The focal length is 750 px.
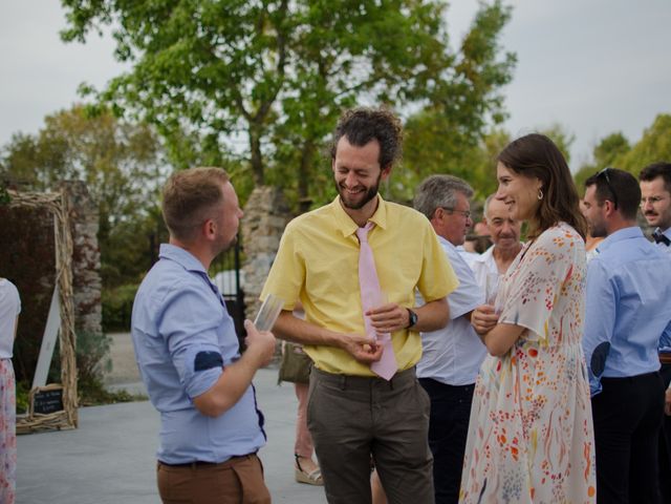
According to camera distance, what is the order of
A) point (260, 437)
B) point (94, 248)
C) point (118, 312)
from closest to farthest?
point (260, 437), point (94, 248), point (118, 312)

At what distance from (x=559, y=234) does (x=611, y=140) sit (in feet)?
164

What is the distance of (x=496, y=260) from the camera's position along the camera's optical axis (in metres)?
4.40

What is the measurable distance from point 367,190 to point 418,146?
16.5 metres

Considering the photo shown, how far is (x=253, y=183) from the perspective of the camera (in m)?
19.5

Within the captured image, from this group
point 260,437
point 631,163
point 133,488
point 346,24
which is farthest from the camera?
point 631,163

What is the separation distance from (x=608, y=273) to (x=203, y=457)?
227 centimetres

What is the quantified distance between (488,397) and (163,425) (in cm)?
121

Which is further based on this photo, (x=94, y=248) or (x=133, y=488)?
(x=94, y=248)

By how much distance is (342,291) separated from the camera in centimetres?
301

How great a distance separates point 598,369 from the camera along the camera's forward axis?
11.6 feet

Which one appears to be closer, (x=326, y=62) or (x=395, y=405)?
(x=395, y=405)

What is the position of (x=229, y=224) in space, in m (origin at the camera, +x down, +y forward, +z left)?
(-0.10, 2.57, 0.37)

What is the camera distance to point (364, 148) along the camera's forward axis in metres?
2.98

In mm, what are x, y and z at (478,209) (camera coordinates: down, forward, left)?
(-853, 14984, -2876)

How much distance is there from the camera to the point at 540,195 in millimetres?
2855

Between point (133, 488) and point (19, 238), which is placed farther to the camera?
point (19, 238)

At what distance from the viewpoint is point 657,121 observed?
37.1m

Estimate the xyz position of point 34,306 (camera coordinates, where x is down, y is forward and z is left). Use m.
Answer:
(0.69, 9.55, 3.86)

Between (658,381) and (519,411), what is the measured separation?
1.39 m

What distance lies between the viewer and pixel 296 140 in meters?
17.3

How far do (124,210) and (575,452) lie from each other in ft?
109

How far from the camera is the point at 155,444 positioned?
7.41 meters
